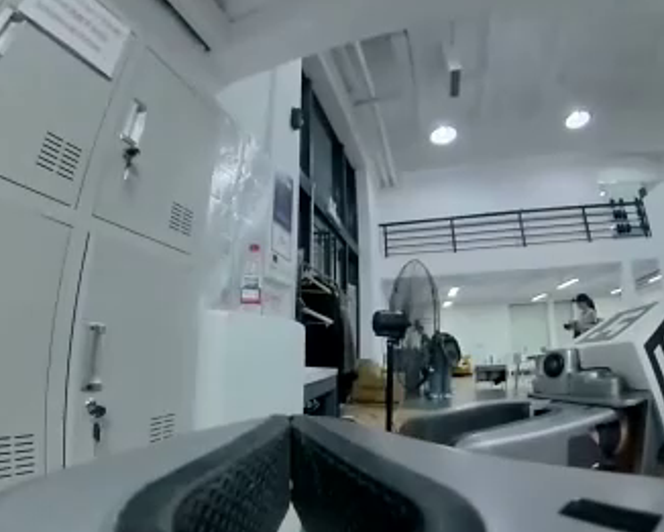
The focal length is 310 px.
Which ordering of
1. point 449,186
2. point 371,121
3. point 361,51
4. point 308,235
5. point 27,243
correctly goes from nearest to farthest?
point 27,243 < point 308,235 < point 361,51 < point 371,121 < point 449,186

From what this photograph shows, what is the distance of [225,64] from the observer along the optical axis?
1451 mm

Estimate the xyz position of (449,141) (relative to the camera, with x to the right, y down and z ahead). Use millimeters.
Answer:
(2415, -2496, 5929)

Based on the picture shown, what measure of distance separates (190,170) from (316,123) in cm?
409.8

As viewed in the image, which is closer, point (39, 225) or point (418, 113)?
point (39, 225)

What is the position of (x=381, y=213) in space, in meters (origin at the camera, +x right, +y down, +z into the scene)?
(1.088, -1.142, 6.635)

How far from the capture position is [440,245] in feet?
20.491

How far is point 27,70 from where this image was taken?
281mm

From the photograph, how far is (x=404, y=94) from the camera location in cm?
491.1

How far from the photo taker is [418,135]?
5842 mm

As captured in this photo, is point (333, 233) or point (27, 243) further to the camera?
point (333, 233)

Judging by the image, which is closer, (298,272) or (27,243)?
(27,243)

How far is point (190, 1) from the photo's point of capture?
112.7cm

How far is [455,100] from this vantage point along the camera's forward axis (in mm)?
5024

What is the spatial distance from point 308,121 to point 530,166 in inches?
199.22

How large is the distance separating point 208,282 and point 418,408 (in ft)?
14.012

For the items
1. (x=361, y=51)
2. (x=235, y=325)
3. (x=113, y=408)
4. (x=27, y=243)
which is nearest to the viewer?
(x=27, y=243)

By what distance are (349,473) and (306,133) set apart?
3.941 meters

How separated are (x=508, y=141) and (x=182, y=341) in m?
7.095

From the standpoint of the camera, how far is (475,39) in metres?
3.888

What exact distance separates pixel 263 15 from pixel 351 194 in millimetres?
4435

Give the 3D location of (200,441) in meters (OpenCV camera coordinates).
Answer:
(-0.038, 0.053, 0.080)

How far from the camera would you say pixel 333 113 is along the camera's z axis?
466.3 centimetres
